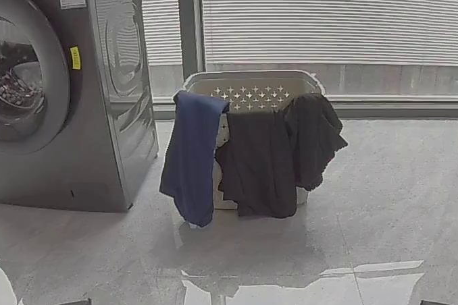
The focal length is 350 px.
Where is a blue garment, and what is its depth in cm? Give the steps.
Position in the image: (188, 160)
Edges: (184, 218), (200, 95)
Size in pixels = sqrt((200 - 184)^2 + (218 - 95)^2) = 124 px
Physical size ≈ 32.1 cm
Depth = focal length * physical size / size in pixels = 350 * 32.1 / 124 = 90.6 cm
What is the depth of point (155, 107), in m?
1.643
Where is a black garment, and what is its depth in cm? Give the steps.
Position in the image: (315, 127)
Edges: (308, 93), (323, 172)
Size in pixels = sqrt((323 - 308)^2 + (172 - 93)^2) = 80 px
Physical size ≈ 20.6 cm
Depth = focal length * physical size / size in pixels = 350 * 20.6 / 80 = 90.1 cm
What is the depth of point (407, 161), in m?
1.258
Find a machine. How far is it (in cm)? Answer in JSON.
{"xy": [26, 5], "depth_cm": 72.1}
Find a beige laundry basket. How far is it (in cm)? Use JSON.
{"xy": [252, 92], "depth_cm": 111.5}
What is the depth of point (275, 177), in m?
0.913
